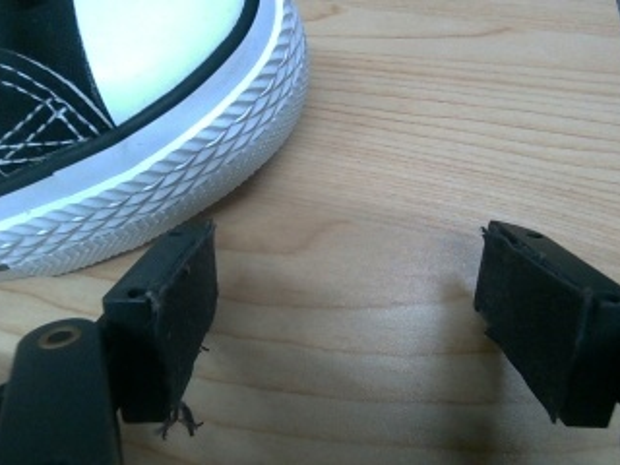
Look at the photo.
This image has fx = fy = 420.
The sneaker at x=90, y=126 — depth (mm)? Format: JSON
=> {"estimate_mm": 81}
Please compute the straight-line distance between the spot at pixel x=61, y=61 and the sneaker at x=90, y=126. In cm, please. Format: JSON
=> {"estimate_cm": 1.4}
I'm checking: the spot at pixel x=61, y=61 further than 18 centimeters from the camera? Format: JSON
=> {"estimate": false}
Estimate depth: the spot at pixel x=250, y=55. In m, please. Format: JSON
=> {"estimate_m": 0.089}
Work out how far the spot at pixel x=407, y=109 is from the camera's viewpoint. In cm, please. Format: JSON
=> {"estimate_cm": 13.9}
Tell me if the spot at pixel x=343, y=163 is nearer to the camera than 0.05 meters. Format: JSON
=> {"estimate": false}
